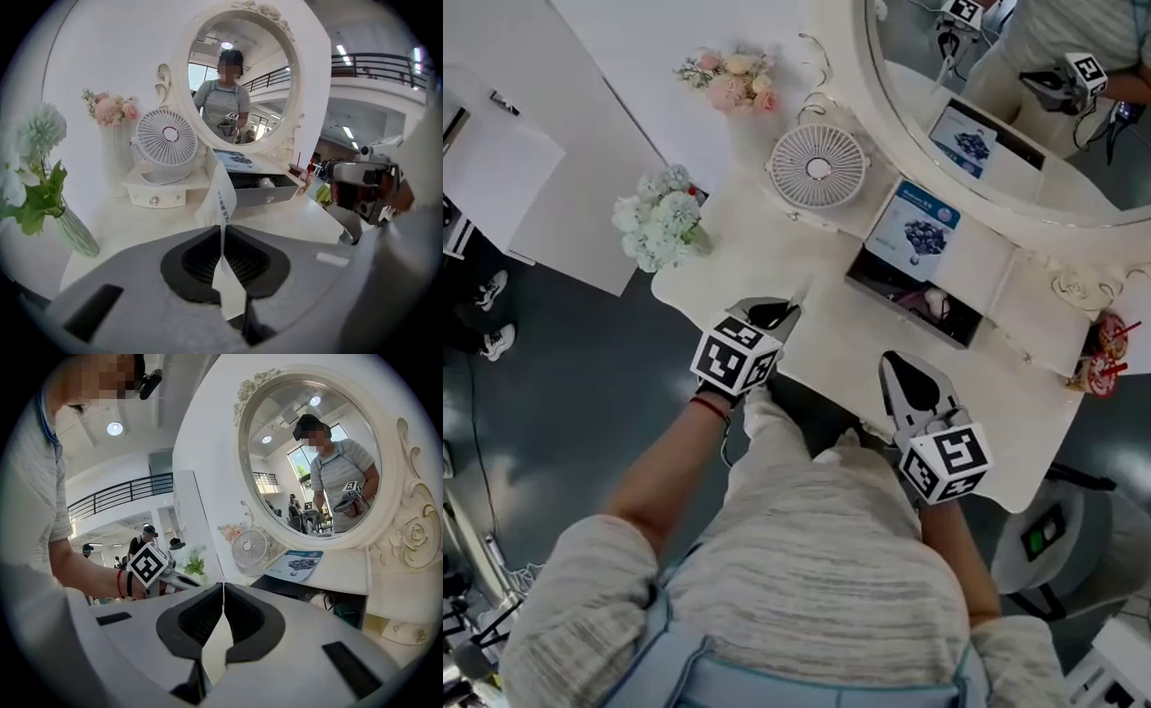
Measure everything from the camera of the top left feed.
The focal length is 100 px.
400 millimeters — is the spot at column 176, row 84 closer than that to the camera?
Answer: Yes.
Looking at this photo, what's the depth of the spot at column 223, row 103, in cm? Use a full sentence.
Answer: From the viewpoint of this photo, the spot at column 223, row 103 is 77.2 centimeters away.
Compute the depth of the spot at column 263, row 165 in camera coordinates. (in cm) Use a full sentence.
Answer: The spot at column 263, row 165 appears at a camera distance of 31.6 centimeters.
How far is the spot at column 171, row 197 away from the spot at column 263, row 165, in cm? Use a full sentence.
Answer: As the crow flies, the spot at column 171, row 197 to the spot at column 263, row 165 is 29.5 centimeters.
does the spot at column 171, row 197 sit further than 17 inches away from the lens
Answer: No.
